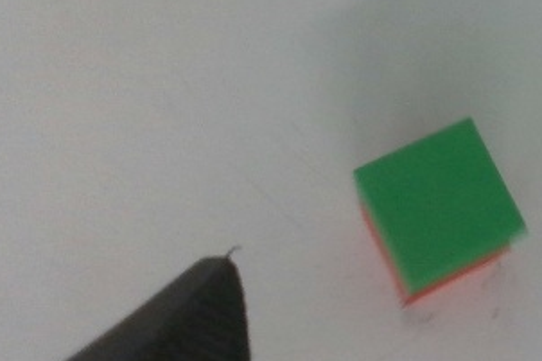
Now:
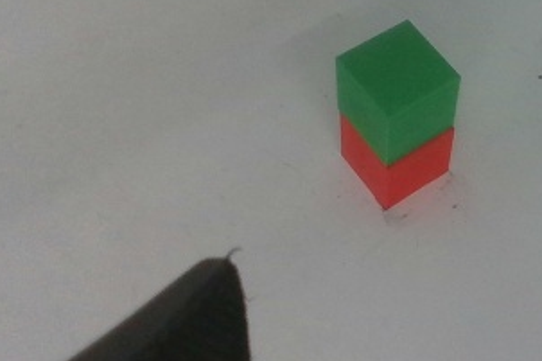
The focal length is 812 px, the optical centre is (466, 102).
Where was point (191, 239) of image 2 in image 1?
hidden
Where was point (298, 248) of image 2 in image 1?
[285, 347]
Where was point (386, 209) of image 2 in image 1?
[407, 303]
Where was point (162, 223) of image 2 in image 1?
[116, 281]
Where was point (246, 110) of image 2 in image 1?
[249, 121]
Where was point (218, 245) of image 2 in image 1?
hidden
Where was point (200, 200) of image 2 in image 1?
[169, 253]
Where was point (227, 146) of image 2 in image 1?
[215, 175]
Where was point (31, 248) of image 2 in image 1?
out of view
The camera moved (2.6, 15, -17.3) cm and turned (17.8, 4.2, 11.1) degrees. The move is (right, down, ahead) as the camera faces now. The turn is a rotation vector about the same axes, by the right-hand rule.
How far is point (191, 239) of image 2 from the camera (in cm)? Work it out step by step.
Same point in image 1: hidden, so can't triangulate
Estimated depth: about 48.7 cm
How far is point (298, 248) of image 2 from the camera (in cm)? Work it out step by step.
Same point in image 1: (285, 347)
Lens distortion: small
Without the rotation = (285, 347) rotated by (-17.8, -4.2, -11.1) degrees = (273, 715)
Disparity in y = 715 - 248 = 467 px
Pixels from centre = 715 - 102 = 613 px
Depth = (focal length * move down - pixels from centre * move ahead) / disparity = (812 * 15 - 613 * (-17.3)) / 467 = (12180 - (-10604.9)) / 467 = 22784.9 / 467 = 48.8 cm
